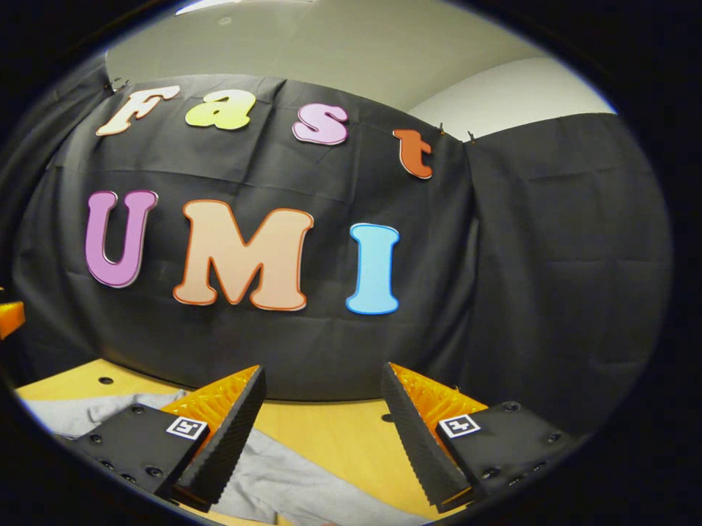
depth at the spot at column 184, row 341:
51 centimetres
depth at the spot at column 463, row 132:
130 centimetres
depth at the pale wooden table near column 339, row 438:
41 centimetres
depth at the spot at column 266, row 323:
61 centimetres
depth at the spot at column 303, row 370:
62 centimetres
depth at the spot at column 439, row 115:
160 centimetres
